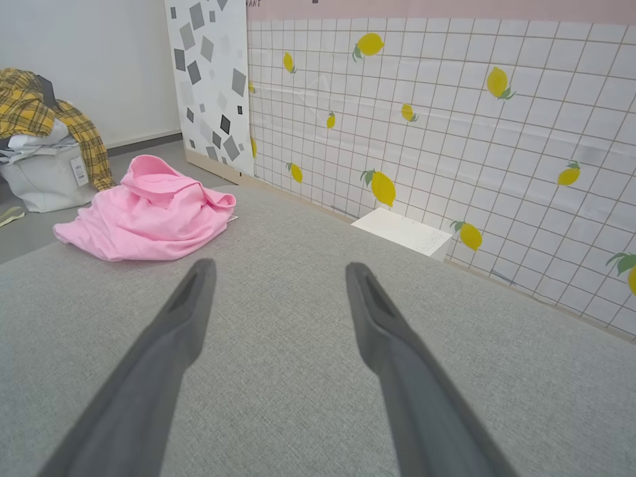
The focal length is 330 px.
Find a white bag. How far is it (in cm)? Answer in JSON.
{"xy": [47, 179], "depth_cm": 123.4}
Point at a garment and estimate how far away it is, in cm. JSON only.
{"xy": [153, 218], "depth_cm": 38.5}
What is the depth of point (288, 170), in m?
1.184
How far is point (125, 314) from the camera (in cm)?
31.9
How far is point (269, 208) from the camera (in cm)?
51.6
